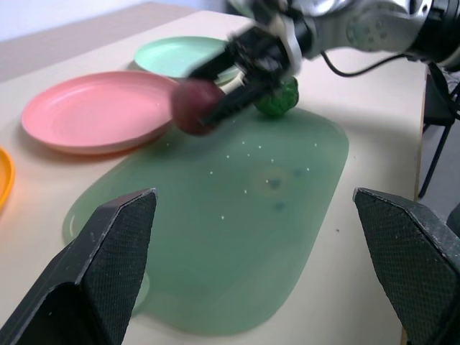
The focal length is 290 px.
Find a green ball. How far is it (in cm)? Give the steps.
Location: (274, 106)
Edge pixels: (263, 114), (298, 87)
Apparent size = √((298 − 263)² + (114 − 87)²) = 44 px
Real size ≈ 5.4 cm
Depth = focal length × real size / apparent size = 290 × 5.4 / 44 = 35.6 cm
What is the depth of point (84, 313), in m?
0.059
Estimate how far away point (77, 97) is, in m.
0.390
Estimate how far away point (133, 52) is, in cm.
55.4
